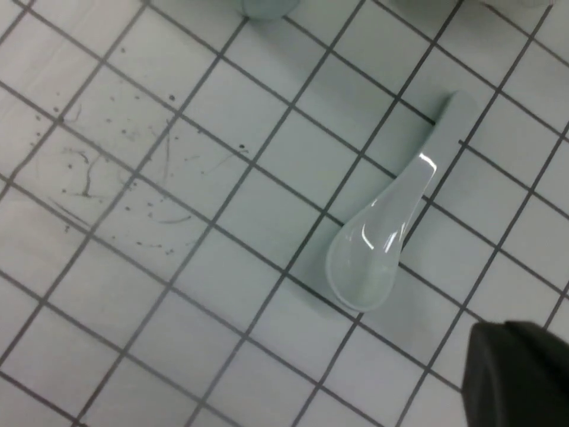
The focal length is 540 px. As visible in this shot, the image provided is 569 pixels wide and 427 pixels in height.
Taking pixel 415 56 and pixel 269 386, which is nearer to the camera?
pixel 269 386

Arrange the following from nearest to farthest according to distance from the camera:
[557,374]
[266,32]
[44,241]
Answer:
[557,374], [44,241], [266,32]

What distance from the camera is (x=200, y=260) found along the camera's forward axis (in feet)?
0.955

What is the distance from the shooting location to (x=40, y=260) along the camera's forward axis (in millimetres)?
282

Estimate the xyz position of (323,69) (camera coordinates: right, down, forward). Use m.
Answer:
(0.023, -0.084, 0.313)

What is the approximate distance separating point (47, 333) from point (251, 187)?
0.128 m

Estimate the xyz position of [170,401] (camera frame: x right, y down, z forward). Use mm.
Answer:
(-59, 97, 280)

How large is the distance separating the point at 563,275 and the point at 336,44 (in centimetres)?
19.3

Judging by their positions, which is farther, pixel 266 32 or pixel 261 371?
pixel 266 32

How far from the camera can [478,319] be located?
0.306m

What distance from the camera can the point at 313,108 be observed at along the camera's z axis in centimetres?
30.9

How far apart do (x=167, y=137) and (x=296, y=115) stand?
73 mm

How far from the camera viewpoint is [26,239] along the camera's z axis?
282mm

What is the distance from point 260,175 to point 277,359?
0.101 metres

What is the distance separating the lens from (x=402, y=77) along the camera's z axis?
0.318 metres

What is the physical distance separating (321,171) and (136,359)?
0.463 ft

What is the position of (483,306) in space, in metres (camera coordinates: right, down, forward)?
(0.116, 0.054, 0.307)

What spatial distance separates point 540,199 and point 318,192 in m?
0.136

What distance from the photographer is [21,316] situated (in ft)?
0.911

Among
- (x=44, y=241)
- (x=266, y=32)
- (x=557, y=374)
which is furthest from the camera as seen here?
(x=266, y=32)

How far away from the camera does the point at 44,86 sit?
0.960 feet

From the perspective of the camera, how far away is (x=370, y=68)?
316mm

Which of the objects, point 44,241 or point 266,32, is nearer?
point 44,241
